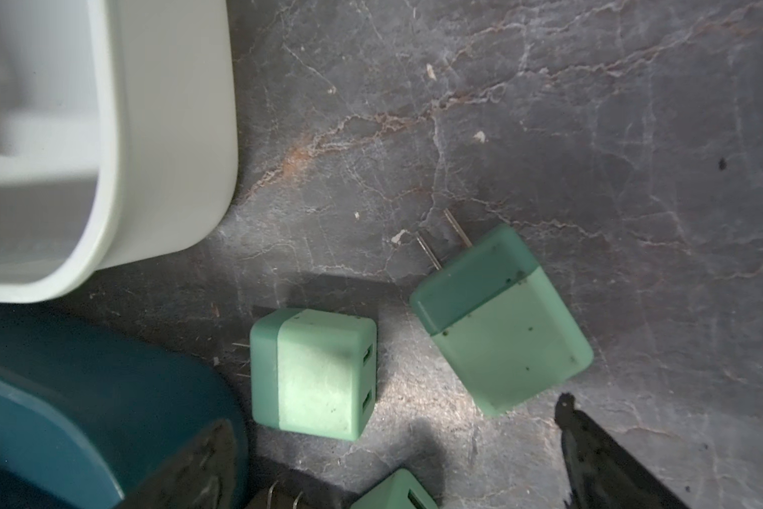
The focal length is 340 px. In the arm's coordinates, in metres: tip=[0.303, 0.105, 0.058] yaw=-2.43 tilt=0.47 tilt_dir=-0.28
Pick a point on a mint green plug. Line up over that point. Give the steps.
Mint green plug: at (313, 350)
Going straight down, the gripper lands at: (427, 380)
Error right in the picture ≈ -0.038 m
Error up in the picture ≈ 0.017 m
Picture right, in the arm's axes = (cos(yaw), sin(yaw)) = (cos(-2.43), sin(-2.43)) = (-0.757, -0.653)
Picture up, in the arm's axes = (-sin(yaw), cos(yaw)) = (0.653, -0.757)
Move = error right · picture right + error up · picture up = -0.038 · (-0.757, -0.653) + 0.017 · (0.653, -0.757) = (0.040, 0.012) m
Target = tip + move = (0.303, 0.105) + (0.040, 0.012) = (0.343, 0.117) m
Distance to move = √(0.040² + 0.012²) = 0.042 m
Already lined up (within 0.02 m)? 0.042 ≥ 0.02, so no
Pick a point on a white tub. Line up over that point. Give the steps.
White tub: at (78, 85)
Going straight down, the gripper lands at: (427, 380)
Error right in the picture ≈ -0.185 m
Error up in the picture ≈ 0.127 m
Picture right, in the arm's axes = (cos(yaw), sin(yaw)) = (cos(-2.43), sin(-2.43)) = (-0.757, -0.653)
Picture up, in the arm's axes = (-sin(yaw), cos(yaw)) = (0.653, -0.757)
Move = error right · picture right + error up · picture up = -0.185 · (-0.757, -0.653) + 0.127 · (0.653, -0.757) = (0.223, 0.025) m
Target = tip + move = (0.303, 0.105) + (0.223, 0.025) = (0.526, 0.130) m
Distance to move = √(0.223² + 0.025²) = 0.224 m
Already lined up (within 0.02 m)? 0.224 ≥ 0.02, so no
